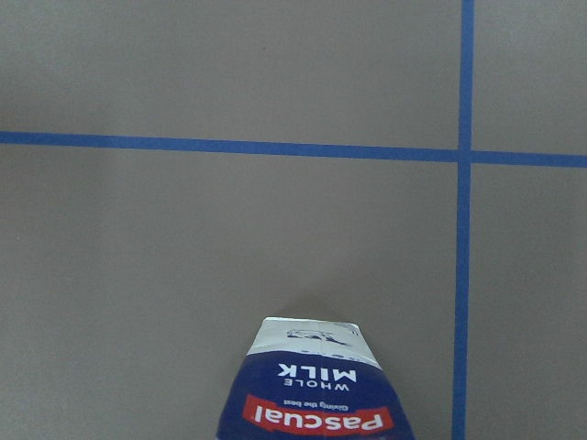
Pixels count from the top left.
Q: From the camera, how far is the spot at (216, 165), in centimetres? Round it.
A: about 34 cm
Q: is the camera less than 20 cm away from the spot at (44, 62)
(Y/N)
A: N
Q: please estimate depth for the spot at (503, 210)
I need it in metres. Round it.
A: about 0.34 m
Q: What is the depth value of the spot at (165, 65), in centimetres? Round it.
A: about 35 cm
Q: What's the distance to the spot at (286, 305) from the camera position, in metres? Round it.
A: about 0.34 m
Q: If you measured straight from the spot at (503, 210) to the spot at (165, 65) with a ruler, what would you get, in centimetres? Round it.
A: about 29 cm
